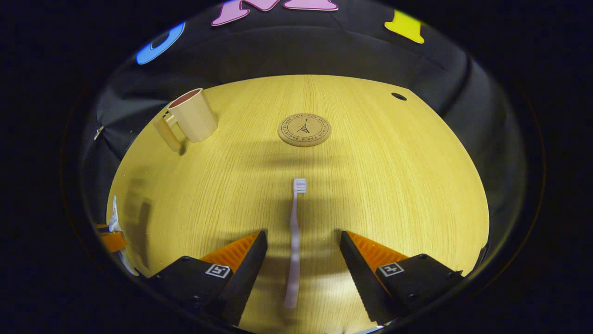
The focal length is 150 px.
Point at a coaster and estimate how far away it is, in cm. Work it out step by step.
Location: (305, 129)
Edges: (278, 130), (331, 130)
Size in pixels = 331 - 278 = 53 px
Real size ≈ 9.4 cm
Depth = focal length × real size / size in pixels = 150 × 9.4 / 53 = 26.6 cm
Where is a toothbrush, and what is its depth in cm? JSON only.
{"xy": [299, 182], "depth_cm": 19.2}
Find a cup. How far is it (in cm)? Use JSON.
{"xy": [188, 112], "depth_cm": 19.1}
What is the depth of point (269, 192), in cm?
19.1
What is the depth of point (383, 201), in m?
0.174
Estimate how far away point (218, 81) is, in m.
0.415
